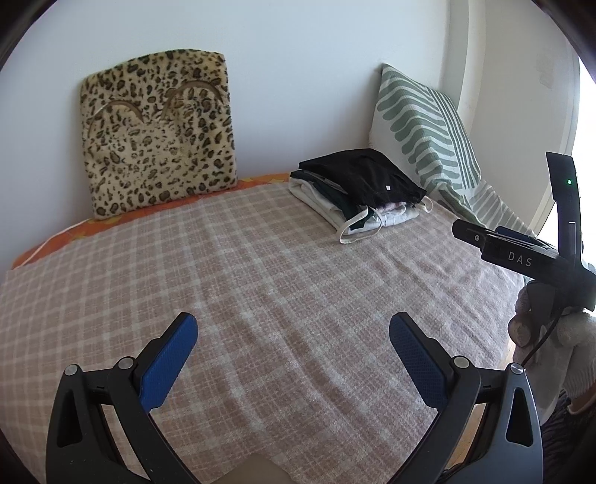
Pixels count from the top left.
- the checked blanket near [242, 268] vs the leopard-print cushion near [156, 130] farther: The leopard-print cushion
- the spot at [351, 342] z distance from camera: 23 centimeters
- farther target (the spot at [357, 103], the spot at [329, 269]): The spot at [357, 103]
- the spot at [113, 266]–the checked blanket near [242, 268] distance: 22 centimeters
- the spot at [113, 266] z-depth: 28 centimeters
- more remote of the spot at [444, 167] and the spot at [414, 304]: The spot at [444, 167]
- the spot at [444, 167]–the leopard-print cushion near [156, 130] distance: 88 centimeters
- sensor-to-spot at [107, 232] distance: 35 centimeters
